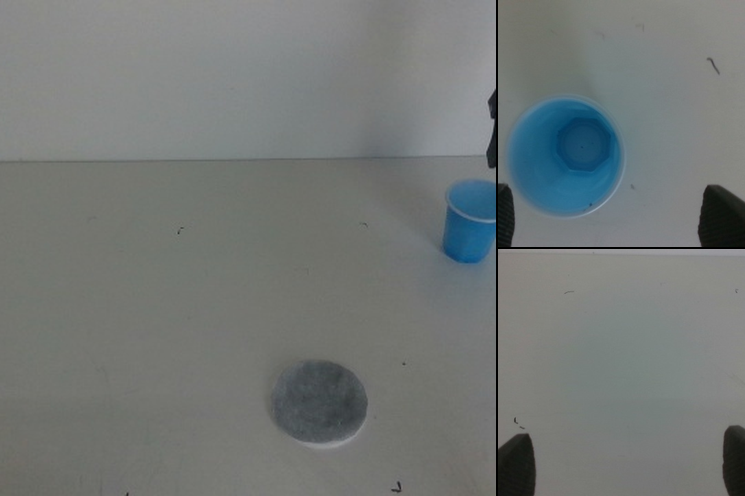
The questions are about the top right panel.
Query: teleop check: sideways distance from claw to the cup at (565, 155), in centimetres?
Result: Maybe 2.9 cm left.
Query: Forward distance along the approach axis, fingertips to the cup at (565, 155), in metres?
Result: 0.137 m from the fingertips.
